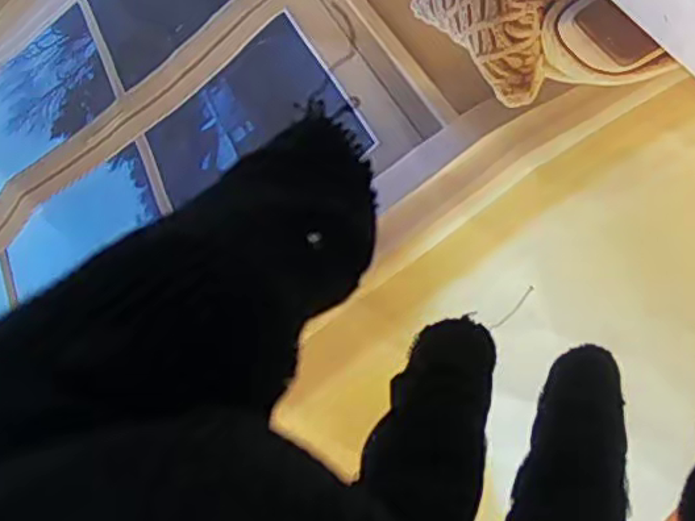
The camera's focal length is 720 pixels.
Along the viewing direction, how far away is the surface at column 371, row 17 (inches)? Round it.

Approximately 29in.

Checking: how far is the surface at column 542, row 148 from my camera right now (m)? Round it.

Around 0.60m.

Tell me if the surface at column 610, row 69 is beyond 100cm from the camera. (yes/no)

no

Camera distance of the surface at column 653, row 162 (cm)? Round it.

Approximately 55cm.

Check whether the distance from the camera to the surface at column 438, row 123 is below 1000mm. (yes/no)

yes

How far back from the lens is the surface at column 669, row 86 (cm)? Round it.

Depth: 57cm.

